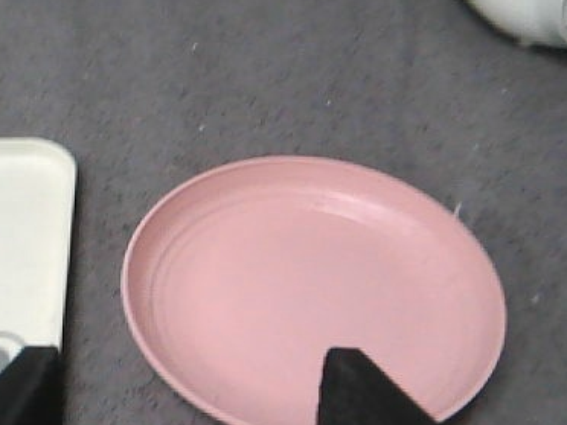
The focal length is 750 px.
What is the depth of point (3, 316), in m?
0.411
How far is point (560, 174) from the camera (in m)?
0.504
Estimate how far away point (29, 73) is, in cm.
58.9
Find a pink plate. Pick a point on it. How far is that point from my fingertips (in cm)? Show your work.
Where the fingertips would meet: at (194, 402), depth ≈ 12.0 cm
Pink plate: at (275, 261), depth ≈ 43.5 cm
Forward = object depth - fingertip depth = 43.5 - 12.0 = 31.5 cm
Right of the fingertips ≈ 4.7 cm
Down from the fingertips ≈ -0.3 cm
Distance = √(forward² + right² + down²) = √(31.5² + 4.7² + (-0.3)²) = 31.9 cm
